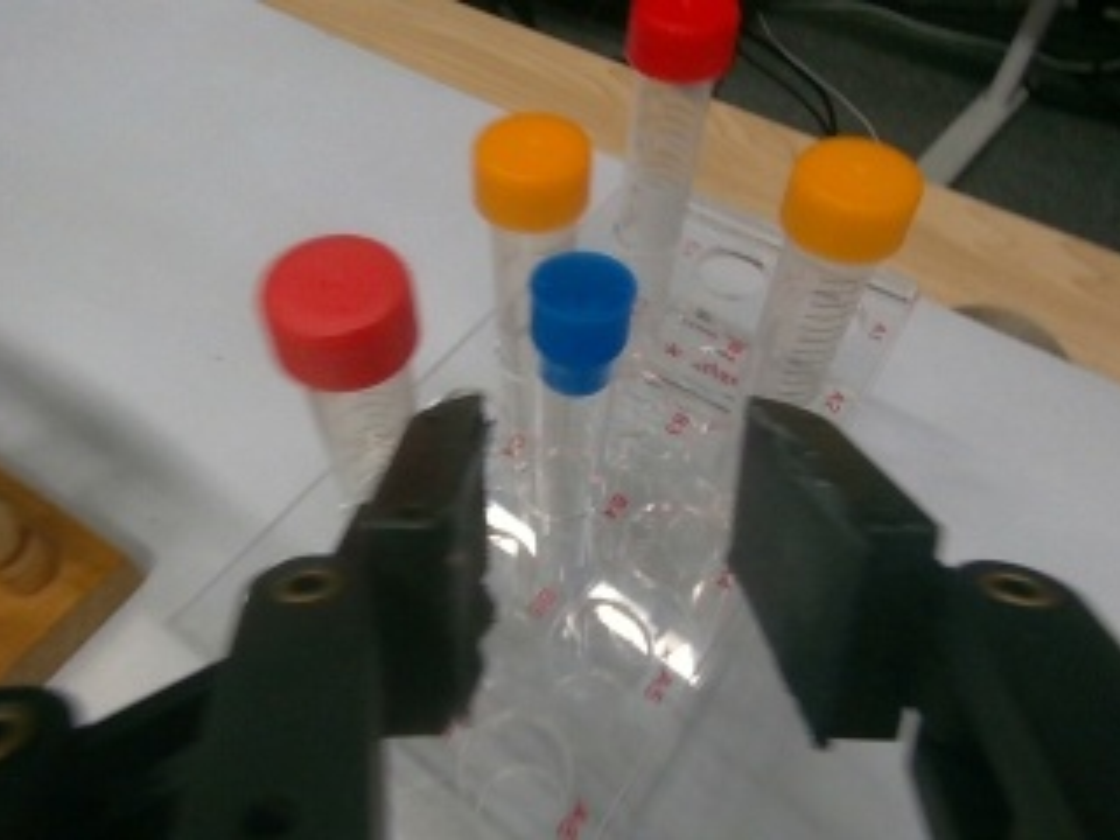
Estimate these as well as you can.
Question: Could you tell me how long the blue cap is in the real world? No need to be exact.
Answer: 0.02 m

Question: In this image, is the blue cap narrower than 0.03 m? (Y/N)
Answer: Y

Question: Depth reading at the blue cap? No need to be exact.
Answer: 0.11 m

